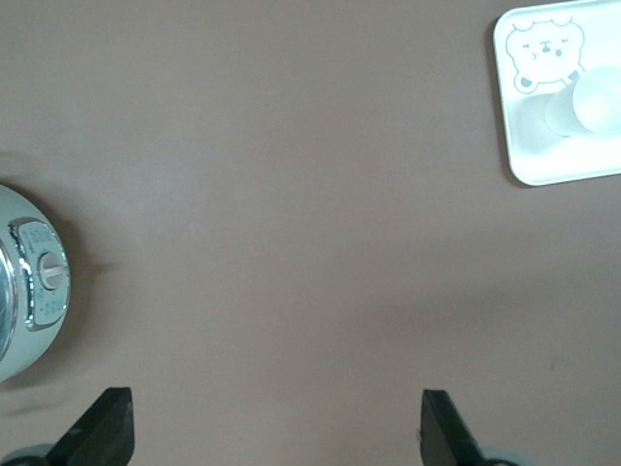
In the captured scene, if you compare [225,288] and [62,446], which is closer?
[62,446]

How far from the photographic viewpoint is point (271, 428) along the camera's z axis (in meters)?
0.628

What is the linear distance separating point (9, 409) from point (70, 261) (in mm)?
204

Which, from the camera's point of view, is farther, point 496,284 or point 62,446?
point 496,284

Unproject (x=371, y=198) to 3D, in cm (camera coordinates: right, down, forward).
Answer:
(7.7, -4.4, 62.0)

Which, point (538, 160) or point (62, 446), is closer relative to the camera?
point (62, 446)

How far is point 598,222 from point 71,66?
0.697 meters

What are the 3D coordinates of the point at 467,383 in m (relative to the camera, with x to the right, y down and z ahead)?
(0.203, 0.195, 0.636)

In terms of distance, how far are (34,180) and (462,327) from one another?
570mm

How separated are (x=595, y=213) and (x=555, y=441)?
30.3 centimetres

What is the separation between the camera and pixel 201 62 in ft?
1.982

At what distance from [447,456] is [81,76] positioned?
0.625 meters

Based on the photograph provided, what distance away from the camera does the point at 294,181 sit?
2.019 ft

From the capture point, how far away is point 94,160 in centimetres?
60.4

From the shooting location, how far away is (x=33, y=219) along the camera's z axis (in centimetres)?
53.8

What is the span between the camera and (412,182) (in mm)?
622

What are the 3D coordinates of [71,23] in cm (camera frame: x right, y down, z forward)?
(-29.4, -25.7, 59.5)

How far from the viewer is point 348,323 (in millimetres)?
626

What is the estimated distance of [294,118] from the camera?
0.612 m

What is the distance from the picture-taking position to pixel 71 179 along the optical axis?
0.604 meters

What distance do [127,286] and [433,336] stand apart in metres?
0.394
